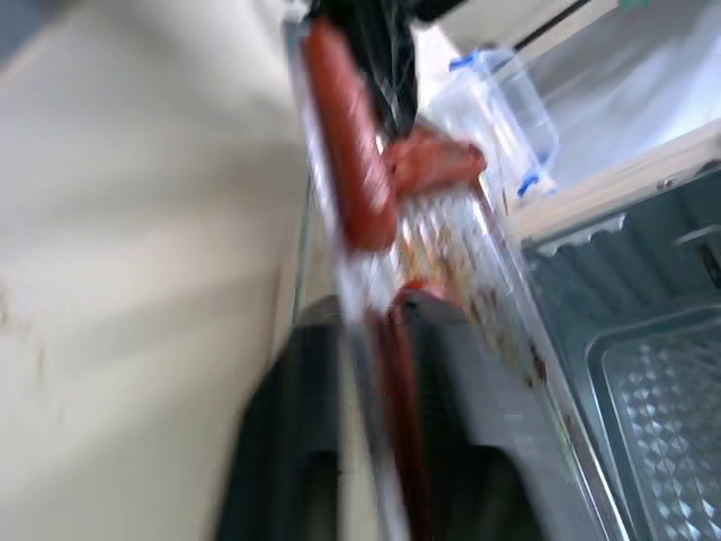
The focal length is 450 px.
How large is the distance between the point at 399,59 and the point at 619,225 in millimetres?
204

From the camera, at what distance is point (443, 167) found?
0.172 m

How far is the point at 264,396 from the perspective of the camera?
0.233 feet

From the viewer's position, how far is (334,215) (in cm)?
11.6

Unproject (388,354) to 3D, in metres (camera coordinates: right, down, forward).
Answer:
(0.007, 0.018, 0.093)

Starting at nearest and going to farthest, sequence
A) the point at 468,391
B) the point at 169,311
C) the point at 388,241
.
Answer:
the point at 468,391, the point at 388,241, the point at 169,311

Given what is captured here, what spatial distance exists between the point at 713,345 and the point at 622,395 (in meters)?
0.073

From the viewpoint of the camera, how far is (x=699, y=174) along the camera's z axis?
0.243 m

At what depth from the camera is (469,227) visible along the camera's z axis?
0.182 metres

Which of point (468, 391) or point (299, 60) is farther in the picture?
point (299, 60)

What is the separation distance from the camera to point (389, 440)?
3.16 inches

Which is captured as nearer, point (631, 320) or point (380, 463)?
point (380, 463)

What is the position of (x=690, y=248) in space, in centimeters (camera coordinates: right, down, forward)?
(22.0, -1.4, 28.9)

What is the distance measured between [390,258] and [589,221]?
8.63 inches

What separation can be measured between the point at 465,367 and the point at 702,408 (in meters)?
0.352

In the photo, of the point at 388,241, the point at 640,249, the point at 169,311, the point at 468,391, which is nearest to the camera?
the point at 468,391

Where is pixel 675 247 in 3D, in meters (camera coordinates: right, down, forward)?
(0.212, -0.015, 0.291)

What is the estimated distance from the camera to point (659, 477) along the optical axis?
316 mm

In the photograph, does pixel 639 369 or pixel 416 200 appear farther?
pixel 639 369

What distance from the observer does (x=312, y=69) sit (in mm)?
129

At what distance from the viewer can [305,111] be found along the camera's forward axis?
0.128 meters

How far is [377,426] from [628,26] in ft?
3.503

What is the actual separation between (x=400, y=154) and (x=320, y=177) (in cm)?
4.4
